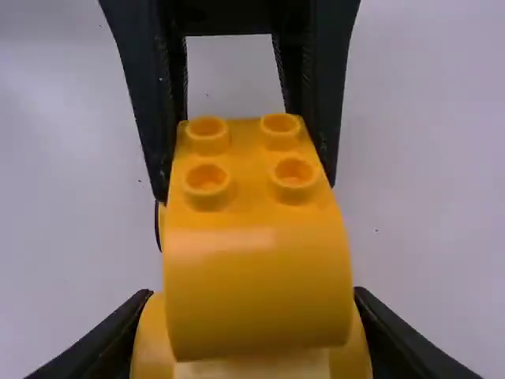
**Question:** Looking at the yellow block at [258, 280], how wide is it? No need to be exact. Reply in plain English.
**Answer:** Probably around 3 centimetres.

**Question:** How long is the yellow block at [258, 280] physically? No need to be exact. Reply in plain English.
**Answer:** About 5 centimetres.

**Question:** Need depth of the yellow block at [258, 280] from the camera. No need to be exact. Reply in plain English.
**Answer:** That's 5 centimetres.

